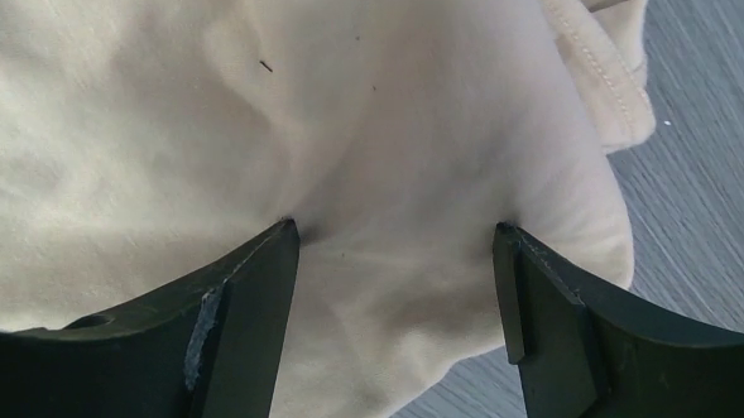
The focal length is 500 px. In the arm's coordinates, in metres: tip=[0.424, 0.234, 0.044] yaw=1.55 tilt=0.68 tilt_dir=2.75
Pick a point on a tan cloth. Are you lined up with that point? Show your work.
Tan cloth: pixel (420, 114)
Spot straight below the gripper: (396, 239)
Error right in the picture ~ 0.002 m
Error up in the picture ~ 0.039 m
Picture right, in the arm's axes = (cos(yaw), sin(yaw)) = (cos(1.55), sin(1.55)) = (0.021, 1.000)
Picture up, in the arm's axes = (-sin(yaw), cos(yaw)) = (-1.000, 0.021)
Move = error right * picture right + error up * picture up = 0.002 * (0.021, 1.000) + 0.039 * (-1.000, 0.021) = (-0.039, 0.003) m
Target = tip + move = (0.424, 0.234) + (-0.039, 0.003) = (0.385, 0.237) m
Length of the move = sqrt((-0.039)**2 + 0.003**2) = 0.039 m
Lined up (within 0.02 m)? 0.039 >= 0.02, so no
